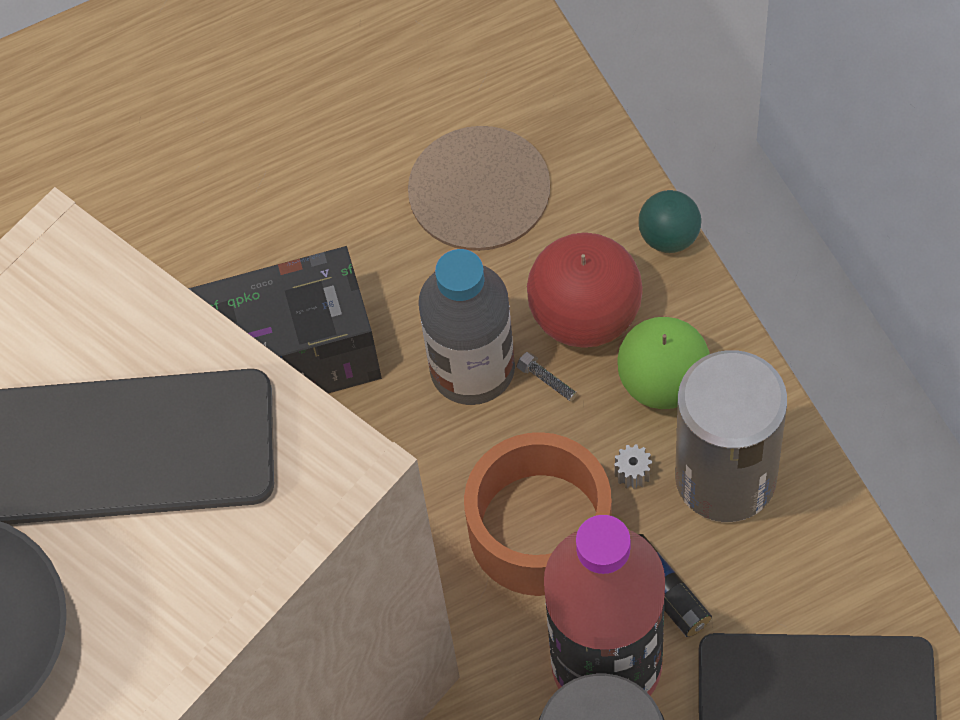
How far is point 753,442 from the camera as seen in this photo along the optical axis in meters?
1.408

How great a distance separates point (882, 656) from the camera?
4.782 feet

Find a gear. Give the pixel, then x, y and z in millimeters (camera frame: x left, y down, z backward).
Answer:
(633, 466), at (-99, 69, -1516)

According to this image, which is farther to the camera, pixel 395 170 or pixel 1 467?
pixel 395 170

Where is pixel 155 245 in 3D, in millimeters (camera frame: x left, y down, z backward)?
(226, -80, -1634)

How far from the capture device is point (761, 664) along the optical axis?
146.0 centimetres

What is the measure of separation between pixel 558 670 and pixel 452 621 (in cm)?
9.2

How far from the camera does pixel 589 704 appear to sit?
1.351m

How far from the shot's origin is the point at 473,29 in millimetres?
1701

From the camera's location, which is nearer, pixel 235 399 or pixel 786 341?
pixel 235 399

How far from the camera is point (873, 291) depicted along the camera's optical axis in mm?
2293

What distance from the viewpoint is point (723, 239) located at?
93.45 inches

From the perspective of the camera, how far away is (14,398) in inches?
47.44

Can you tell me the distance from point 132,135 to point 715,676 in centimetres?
57.6

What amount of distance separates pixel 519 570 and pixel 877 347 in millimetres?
931

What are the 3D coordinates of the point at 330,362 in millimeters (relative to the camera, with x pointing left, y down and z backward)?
(98, 2, -1535)

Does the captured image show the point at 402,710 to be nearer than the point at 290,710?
No

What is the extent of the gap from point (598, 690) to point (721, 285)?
1.157 ft
